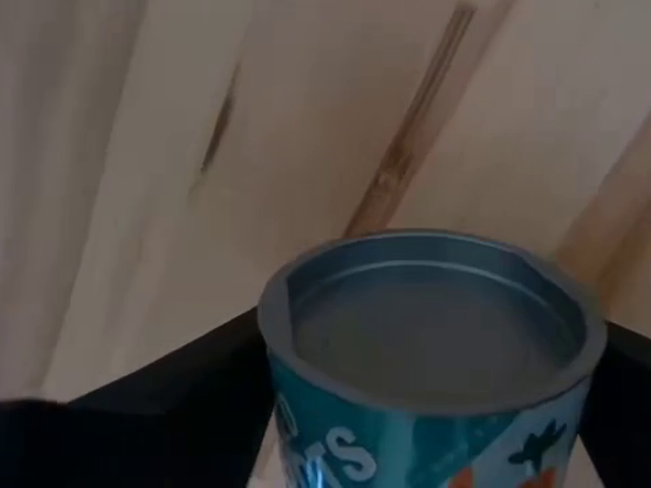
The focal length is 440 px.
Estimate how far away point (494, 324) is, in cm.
9.9
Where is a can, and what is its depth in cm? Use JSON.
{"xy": [434, 338], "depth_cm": 9.7}
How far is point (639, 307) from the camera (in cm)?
13.4
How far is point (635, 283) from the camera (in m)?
0.130
